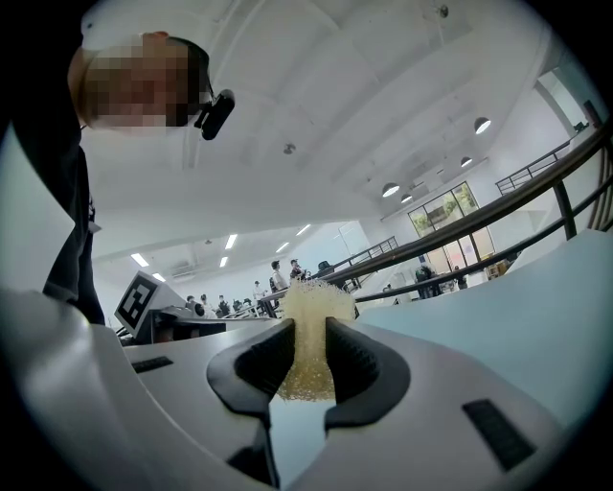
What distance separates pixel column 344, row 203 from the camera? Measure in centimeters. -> approximately 412.4 centimeters
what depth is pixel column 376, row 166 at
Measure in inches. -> approximately 153.0 inches
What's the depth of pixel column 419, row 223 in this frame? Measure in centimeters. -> approximately 496.2 centimeters
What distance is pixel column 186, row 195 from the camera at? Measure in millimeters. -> approximately 1764 millimeters
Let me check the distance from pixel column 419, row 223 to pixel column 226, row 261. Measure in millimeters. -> approximately 7786 millimeters
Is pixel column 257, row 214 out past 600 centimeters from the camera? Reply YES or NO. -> NO
